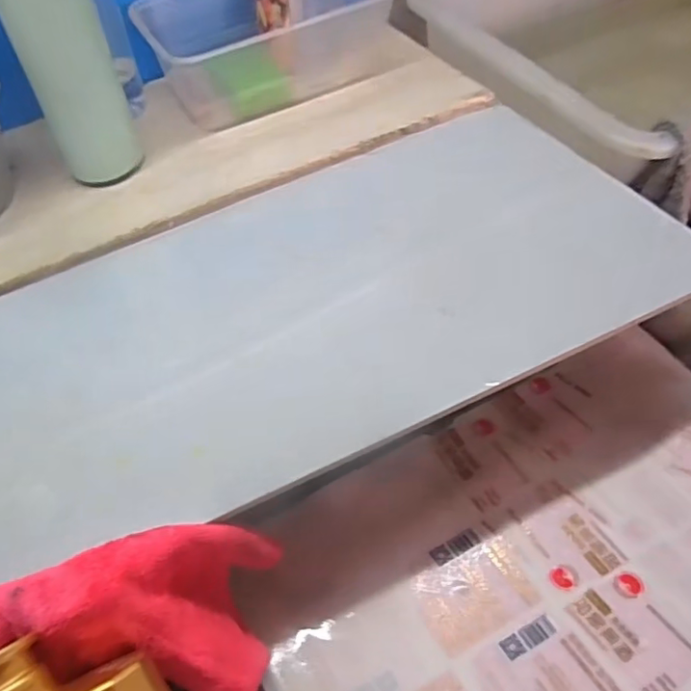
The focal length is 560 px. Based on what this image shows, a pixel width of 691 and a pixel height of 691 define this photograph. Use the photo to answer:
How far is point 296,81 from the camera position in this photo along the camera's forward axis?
54.8 cm

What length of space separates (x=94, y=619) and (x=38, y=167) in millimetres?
404

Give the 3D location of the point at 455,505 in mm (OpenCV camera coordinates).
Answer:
(80, 122, 415)

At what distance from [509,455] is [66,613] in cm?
32.7

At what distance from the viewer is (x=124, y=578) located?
244 millimetres

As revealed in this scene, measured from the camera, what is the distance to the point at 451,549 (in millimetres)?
395

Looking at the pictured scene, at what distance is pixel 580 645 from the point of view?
0.347 metres

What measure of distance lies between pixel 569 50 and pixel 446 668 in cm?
75.3

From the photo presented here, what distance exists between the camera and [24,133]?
512 millimetres

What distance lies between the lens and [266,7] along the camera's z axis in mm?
534

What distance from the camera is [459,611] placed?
363mm

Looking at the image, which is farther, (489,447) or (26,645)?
(489,447)

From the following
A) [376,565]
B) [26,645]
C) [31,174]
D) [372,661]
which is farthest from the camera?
[31,174]

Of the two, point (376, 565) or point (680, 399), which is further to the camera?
point (680, 399)

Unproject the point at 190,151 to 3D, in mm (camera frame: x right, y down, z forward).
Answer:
(-136, -160, 507)

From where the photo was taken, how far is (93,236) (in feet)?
1.410

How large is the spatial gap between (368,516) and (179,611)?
0.173 meters

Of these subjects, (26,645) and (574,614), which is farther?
(574,614)

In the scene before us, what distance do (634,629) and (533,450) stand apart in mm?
138

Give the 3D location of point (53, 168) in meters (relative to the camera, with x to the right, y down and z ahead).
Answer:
(-0.251, -0.146, 0.489)

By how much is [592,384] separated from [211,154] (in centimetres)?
36.8

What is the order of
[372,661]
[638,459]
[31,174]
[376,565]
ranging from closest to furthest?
[372,661], [376,565], [638,459], [31,174]

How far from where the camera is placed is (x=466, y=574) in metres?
0.381
